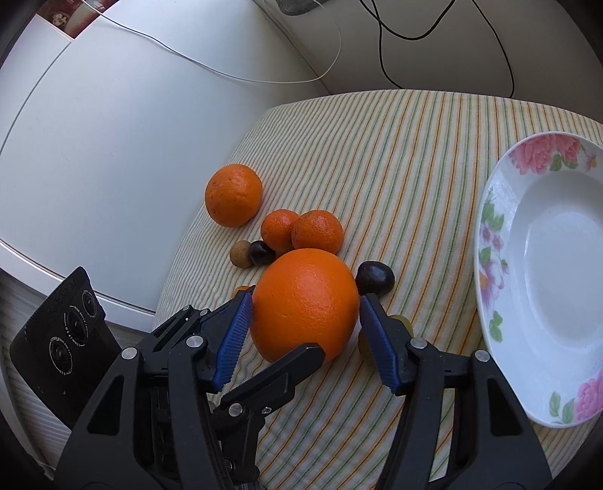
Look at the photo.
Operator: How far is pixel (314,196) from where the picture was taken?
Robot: approx. 21.5cm
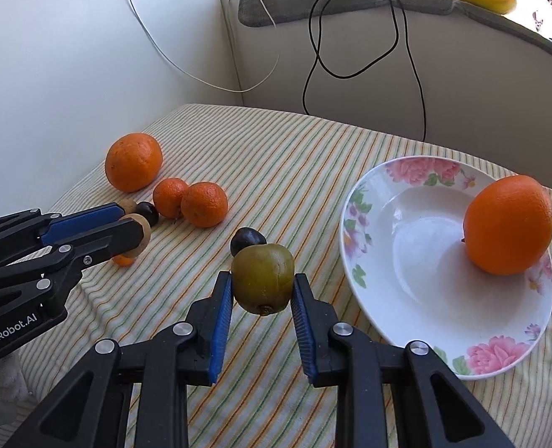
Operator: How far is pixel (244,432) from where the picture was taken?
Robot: approx. 10.3cm
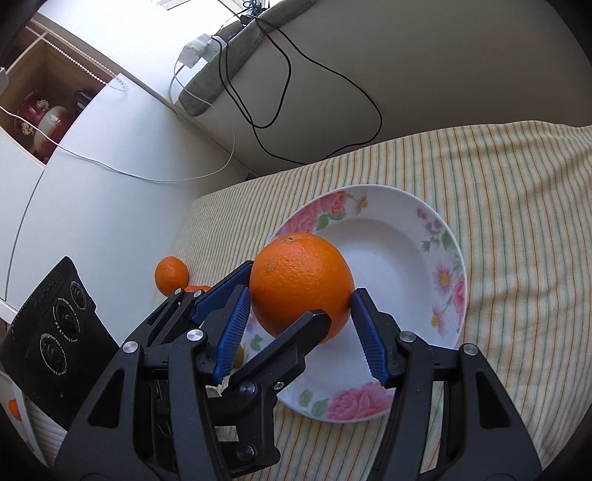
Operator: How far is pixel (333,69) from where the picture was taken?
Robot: approx. 30.4cm
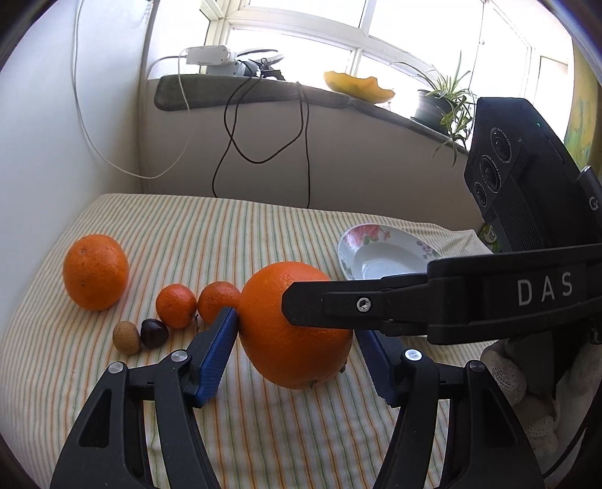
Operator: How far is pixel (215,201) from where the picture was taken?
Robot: approx. 31.7cm
